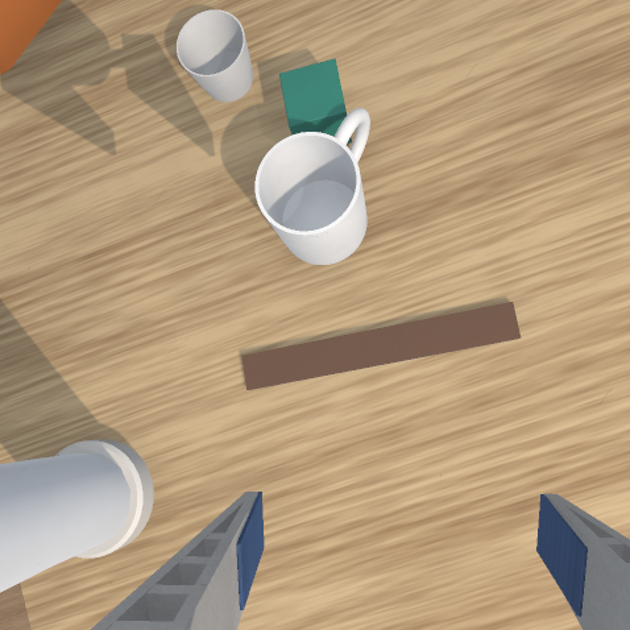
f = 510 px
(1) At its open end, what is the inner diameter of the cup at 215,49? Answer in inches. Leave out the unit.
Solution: 2.1
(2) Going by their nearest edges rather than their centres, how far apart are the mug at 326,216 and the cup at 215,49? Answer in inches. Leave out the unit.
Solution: 3.6
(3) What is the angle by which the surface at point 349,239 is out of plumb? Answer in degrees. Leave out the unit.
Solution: 1
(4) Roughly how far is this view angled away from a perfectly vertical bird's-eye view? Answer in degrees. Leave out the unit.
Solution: 15
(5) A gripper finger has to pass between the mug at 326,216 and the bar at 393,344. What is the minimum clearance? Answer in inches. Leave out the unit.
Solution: 2.3
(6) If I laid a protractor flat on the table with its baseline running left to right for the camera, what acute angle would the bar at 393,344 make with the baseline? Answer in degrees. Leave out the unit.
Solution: 10
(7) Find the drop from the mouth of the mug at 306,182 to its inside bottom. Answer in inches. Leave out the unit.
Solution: 2.5
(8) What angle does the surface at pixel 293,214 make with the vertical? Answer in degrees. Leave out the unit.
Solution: 90
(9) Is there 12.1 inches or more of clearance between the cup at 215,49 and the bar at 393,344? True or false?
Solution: False
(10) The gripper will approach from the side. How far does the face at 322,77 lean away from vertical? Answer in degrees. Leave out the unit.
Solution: 90
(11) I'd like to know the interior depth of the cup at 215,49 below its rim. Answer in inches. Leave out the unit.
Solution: 1.5
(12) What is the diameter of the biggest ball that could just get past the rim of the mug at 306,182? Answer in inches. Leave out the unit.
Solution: 2.6
